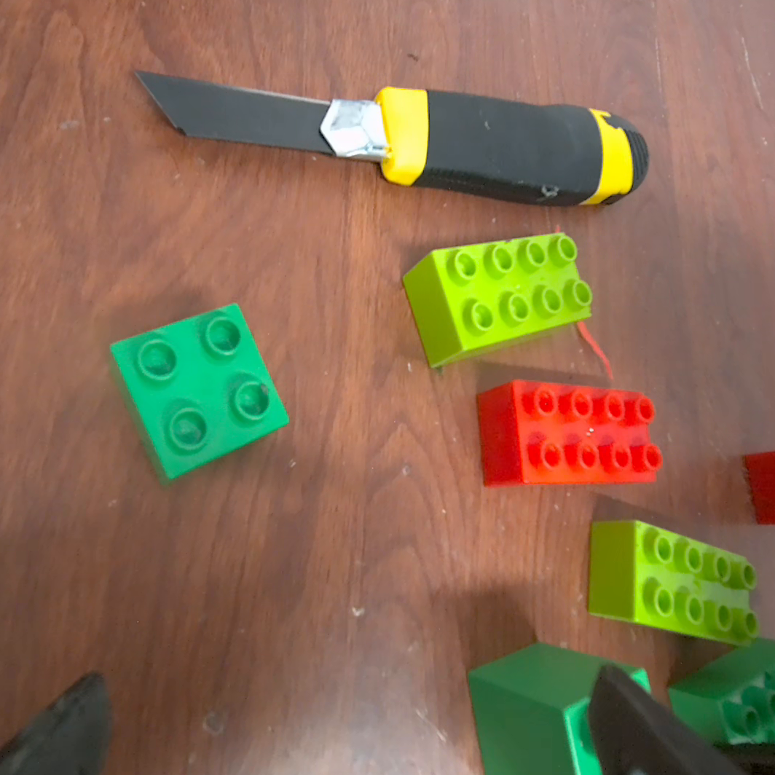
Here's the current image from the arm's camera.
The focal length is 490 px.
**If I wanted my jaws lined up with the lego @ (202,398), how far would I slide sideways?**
36 millimetres left, roughly.

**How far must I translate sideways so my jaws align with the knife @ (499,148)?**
For the knife: 52 millimetres right.

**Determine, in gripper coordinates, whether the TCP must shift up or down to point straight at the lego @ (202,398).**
In gripper coordinates, the vertical direction toward the lego @ (202,398) is up.

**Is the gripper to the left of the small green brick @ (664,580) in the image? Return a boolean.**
true

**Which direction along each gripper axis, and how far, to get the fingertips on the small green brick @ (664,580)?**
Move 107 millimetres right, 39 millimetres down and 64 millimetres forward.

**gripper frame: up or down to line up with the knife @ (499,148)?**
In the gripper's frame, pointing straight at the knife @ (499,148) requires the gripper to move up.

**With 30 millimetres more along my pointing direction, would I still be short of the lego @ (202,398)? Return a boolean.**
true

